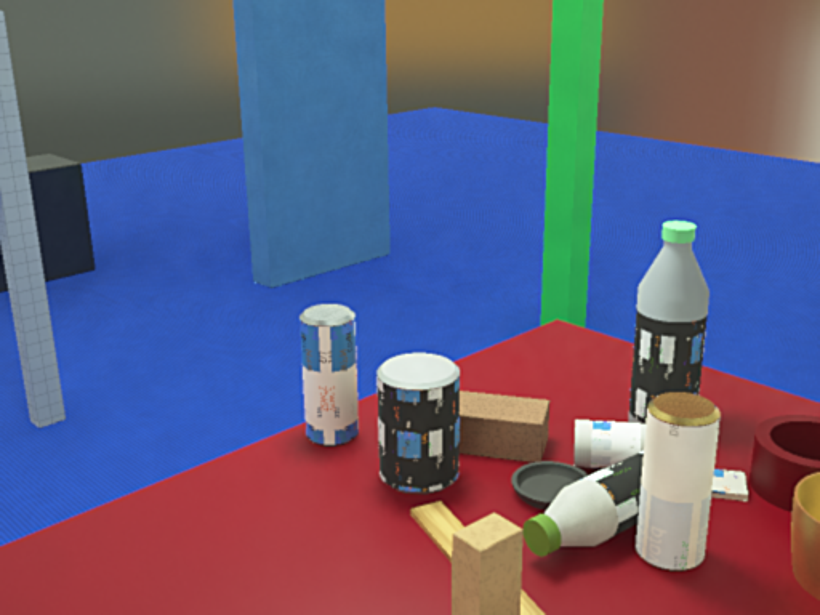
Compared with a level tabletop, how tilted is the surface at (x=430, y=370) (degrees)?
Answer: about 0°
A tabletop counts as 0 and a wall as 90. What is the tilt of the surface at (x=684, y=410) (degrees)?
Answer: about 1°
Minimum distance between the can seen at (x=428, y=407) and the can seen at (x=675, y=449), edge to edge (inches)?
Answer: about 6.9 inches
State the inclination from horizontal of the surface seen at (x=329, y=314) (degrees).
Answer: about 2°
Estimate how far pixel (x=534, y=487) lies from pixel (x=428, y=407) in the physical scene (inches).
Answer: about 5.0 inches
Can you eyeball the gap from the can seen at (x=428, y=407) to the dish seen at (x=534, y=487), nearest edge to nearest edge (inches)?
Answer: about 2.0 inches
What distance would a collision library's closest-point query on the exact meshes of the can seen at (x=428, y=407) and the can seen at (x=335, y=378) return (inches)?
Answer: about 2.2 inches
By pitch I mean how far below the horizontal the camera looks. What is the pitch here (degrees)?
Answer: about 20°
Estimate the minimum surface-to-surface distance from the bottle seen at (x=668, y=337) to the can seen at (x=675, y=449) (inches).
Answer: about 6.7 inches
